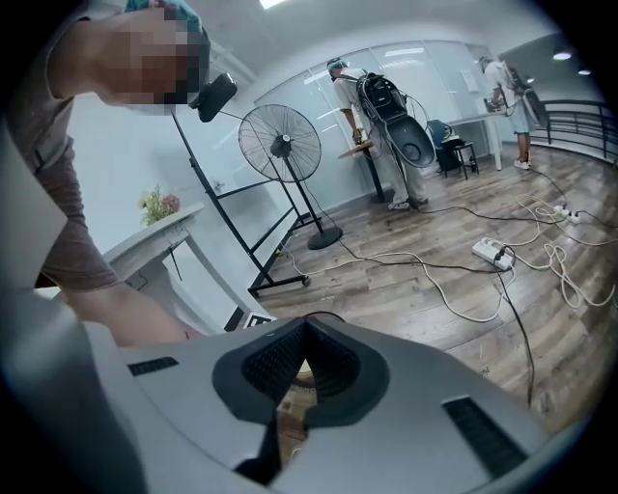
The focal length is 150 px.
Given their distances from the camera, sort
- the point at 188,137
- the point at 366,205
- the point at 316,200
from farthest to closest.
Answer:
the point at 316,200 > the point at 366,205 > the point at 188,137

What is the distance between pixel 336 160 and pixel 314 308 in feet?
7.59

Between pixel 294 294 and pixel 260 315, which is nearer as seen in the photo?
pixel 260 315

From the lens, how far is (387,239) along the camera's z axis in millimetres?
1057

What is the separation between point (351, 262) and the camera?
1.04 m

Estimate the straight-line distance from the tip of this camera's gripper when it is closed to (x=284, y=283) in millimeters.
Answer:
1006

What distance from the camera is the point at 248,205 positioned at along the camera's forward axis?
1.60 metres

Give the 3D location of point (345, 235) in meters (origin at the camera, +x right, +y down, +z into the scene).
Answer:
(0.374, -0.094, 1.449)

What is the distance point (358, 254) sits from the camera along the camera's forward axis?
3.548 ft

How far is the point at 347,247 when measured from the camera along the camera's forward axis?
1.25 m

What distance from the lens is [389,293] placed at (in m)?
0.67

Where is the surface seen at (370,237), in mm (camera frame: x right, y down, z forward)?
(533, -63, 1199)

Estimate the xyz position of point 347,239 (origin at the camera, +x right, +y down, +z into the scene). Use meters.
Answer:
(0.369, -0.051, 1.358)

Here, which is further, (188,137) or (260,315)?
(188,137)

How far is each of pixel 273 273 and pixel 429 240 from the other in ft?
4.51

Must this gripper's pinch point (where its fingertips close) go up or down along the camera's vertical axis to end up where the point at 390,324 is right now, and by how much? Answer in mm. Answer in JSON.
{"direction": "down", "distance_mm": 291}

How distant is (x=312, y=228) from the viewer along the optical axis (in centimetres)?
212.5

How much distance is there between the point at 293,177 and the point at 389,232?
99.6cm

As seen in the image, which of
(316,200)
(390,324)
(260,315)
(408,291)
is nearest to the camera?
(260,315)

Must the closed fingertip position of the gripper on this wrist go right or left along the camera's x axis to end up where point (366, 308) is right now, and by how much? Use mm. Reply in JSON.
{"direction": "right", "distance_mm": 299}

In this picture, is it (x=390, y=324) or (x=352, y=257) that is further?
(x=352, y=257)

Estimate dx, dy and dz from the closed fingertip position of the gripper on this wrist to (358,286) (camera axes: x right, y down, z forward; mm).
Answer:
(305, 188, 714)

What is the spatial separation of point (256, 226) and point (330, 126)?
198.3 centimetres

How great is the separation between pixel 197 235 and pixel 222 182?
0.62m

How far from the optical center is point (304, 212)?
9.027 ft

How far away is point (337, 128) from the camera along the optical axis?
1976 millimetres

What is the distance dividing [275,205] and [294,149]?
1.08 meters
